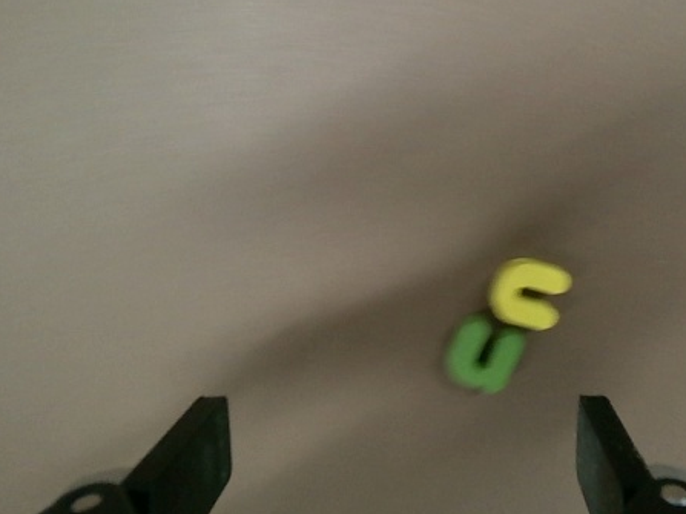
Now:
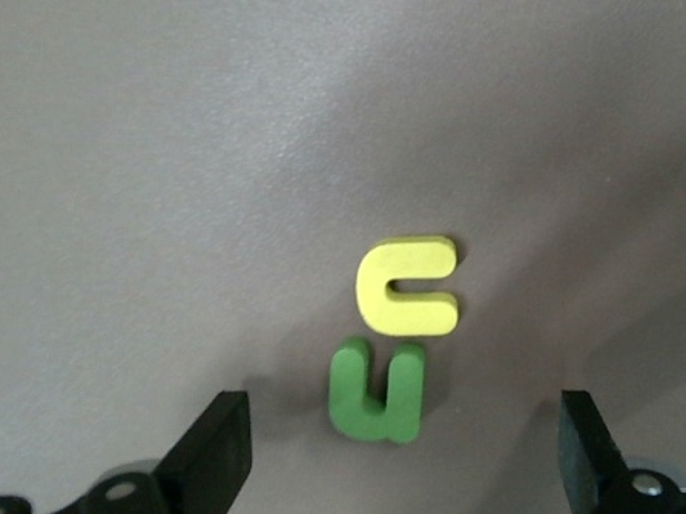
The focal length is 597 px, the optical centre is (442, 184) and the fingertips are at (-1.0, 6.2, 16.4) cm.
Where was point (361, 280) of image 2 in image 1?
[500, 282]
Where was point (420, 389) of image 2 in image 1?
[517, 360]
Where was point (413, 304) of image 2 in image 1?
[529, 306]
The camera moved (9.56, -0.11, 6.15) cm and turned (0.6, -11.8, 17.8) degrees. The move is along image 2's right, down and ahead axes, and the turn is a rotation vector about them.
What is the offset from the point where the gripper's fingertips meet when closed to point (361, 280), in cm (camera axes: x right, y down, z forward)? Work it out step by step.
In image 1: (500, 282)
Lens distortion: small
Corrected for the turn = (500, 282) rotated by (-0.6, 11.8, -17.8) degrees = (657, 250)
Disparity in x = 657 - 361 = 296 px
Pixels from centre = 657 - 442 = 215 px
Depth = (focal length × move right - pixels from centre × move ahead) / disparity = (597 × 9.56 - 215 × 6.15) / 296 = (5707.32 - 1322.25) / 296 = 4385.07 / 296 = 14.8 cm
Right of the camera = (x - centre x) × depth / focal length = (361 - 442) × 14.8 / 597 = -2.0 cm
Down from the camera = (y - centre y) × depth / focal length = (280 - 184) × 14.8 / 597 = 2.4 cm
From the fingertips = (right, down, depth) - fingertips = (-2.0, 2.4, 14.8) - (-1.0, 6.2, 16.4) = (-1.0, -3.8, -1.6) cm
If I closed now, would that point be between the fingertips? no
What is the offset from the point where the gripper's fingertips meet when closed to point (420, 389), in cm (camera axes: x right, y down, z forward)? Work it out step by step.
In image 1: (517, 360)
Lens distortion: small
Corrected for the turn = (517, 360) rotated by (-0.6, 11.8, -17.8) degrees = (701, 324)
Disparity in x = 701 - 420 = 281 px
Pixels from centre = 701 - 442 = 259 px
Depth = (focal length × move right - pixels from centre × move ahead) / disparity = (597 × 9.56 - 259 × 6.15) / 281 = (5707.32 - 1592.85) / 281 = 4114.47 / 281 = 14.6 cm
Right of the camera = (x - centre x) × depth / focal length = (420 - 442) × 14.6 / 597 = -0.5 cm
Down from the camera = (y - centre y) × depth / focal length = (389 - 184) × 14.6 / 597 = 5.0 cm
From the fingertips = (right, down, depth) - fingertips = (-0.5, 5.0, 14.6) - (-1.0, 6.2, 16.4) = (0.5, -1.2, -1.8) cm
If I closed now, would that point be between the fingertips? maybe
